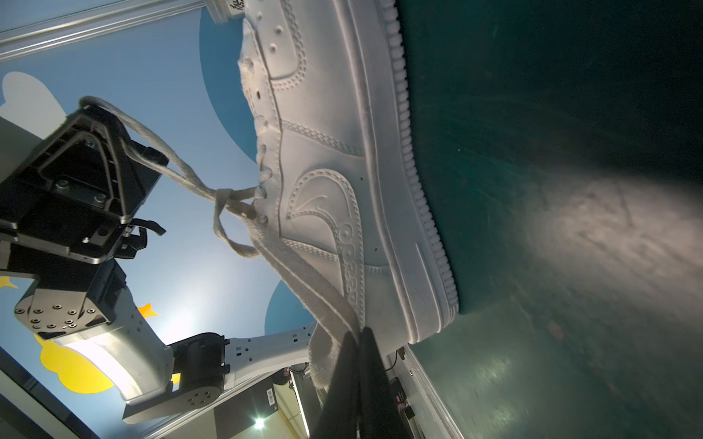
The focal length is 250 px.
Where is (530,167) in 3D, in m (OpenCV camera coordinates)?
(0.058, -0.011, 0.081)

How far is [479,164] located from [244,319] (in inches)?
36.23

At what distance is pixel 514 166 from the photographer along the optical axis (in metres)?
0.087

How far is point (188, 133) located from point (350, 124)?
2.338ft

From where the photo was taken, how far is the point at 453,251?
0.150 m

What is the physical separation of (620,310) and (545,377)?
0.064 meters

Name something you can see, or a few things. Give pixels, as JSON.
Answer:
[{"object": "crossing", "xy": [222, 196]}]

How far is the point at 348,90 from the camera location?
0.354 feet

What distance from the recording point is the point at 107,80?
58.5cm

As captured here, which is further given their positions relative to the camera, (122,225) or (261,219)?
(122,225)

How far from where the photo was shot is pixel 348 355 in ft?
0.255

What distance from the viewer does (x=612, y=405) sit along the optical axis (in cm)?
8.8

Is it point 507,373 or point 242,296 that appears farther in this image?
point 242,296

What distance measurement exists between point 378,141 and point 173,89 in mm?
729

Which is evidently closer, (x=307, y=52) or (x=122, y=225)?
(x=307, y=52)

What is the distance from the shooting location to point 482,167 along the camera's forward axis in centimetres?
10.0

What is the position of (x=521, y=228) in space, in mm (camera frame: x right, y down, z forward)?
(64, 9, 94)

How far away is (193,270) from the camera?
2.435 feet
